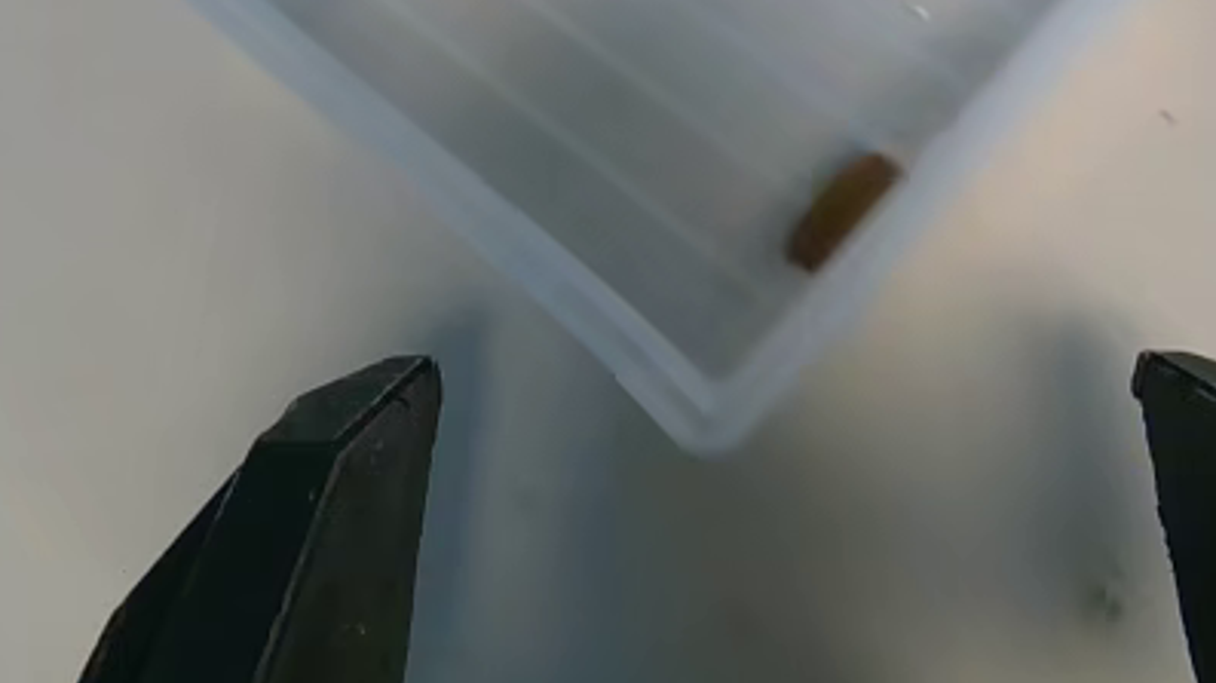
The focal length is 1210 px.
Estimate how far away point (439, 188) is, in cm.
17.4
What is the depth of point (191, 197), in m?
0.183
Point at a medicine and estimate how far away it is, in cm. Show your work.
Pixel: (837, 206)
Opposite edges: (793, 261), (884, 154)
Span in the image = √((884 − 793)² + (261 − 154)²) = 140 px
Physical span ≈ 2.0 cm
Distance from the camera = focal length × physical span ÷ span in the image = 1210 × 2.0 ÷ 140 = 17.3 cm
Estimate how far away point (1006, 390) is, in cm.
15.1
